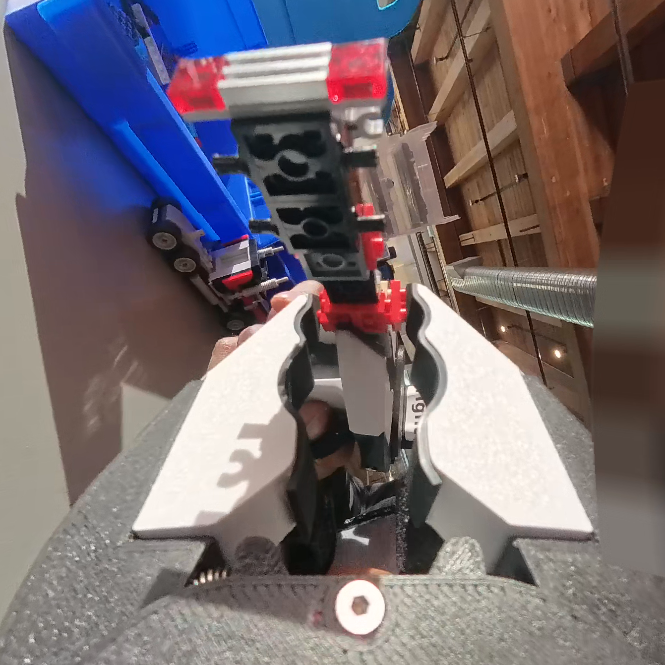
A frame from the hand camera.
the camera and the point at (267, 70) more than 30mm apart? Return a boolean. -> True
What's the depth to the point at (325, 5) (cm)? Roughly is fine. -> 55cm
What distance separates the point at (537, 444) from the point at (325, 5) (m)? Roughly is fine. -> 0.67m
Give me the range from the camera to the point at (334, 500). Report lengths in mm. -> 250mm
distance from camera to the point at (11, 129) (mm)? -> 192mm
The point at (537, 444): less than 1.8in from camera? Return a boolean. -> False
